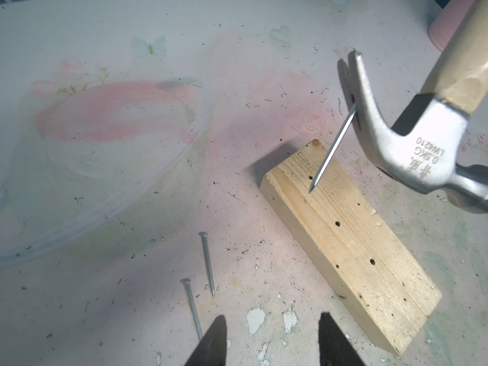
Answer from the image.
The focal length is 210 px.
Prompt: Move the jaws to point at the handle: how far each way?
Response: Right: 10.9 cm, up: 10.4 cm.

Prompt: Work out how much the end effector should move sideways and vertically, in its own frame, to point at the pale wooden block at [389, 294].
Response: Right: 11.2 cm, down: 8.4 cm.

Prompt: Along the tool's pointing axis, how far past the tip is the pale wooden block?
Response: 8.1 cm.

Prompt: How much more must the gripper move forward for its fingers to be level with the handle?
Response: 7.0 cm.

